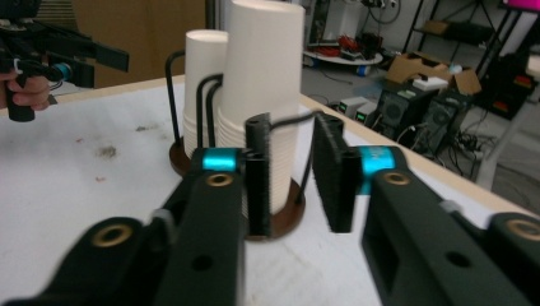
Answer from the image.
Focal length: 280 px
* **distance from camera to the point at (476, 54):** 2.63m.
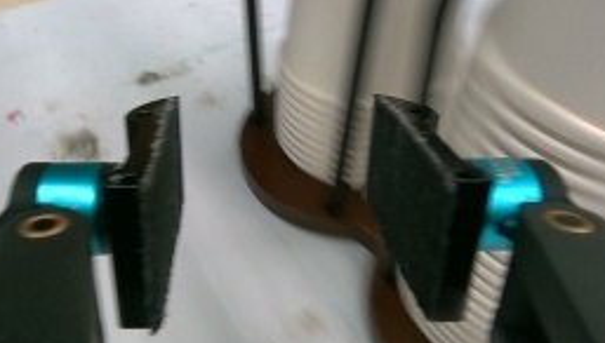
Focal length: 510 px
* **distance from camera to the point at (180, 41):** 0.32m.
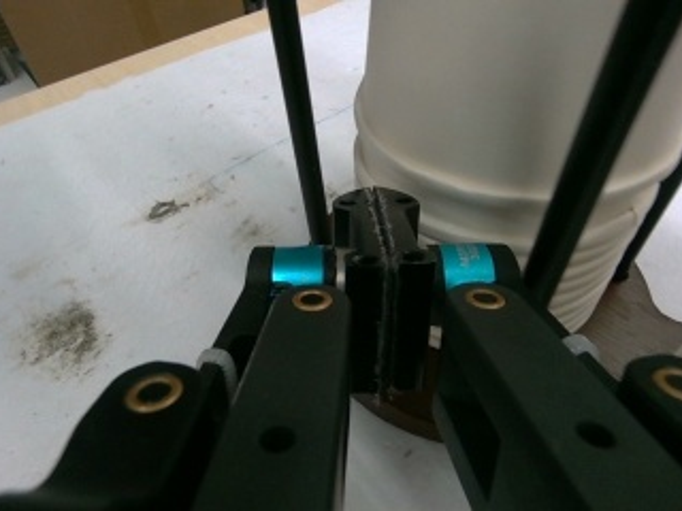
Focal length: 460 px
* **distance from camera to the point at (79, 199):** 0.21m.
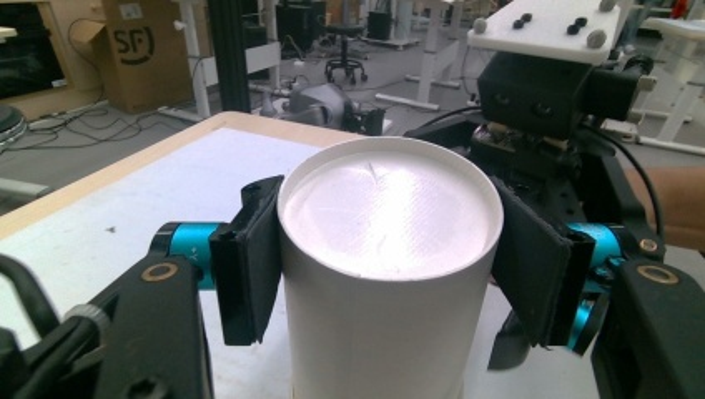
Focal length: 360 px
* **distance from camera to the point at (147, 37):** 2.18m.
